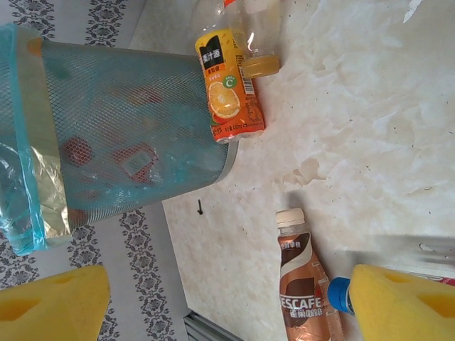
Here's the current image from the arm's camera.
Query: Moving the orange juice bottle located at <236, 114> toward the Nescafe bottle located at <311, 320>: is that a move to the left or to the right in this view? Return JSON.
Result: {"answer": "right"}
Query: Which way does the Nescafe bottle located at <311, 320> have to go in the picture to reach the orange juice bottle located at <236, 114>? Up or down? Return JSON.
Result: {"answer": "up"}
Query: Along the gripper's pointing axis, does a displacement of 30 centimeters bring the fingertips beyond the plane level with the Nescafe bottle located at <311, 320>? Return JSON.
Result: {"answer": true}
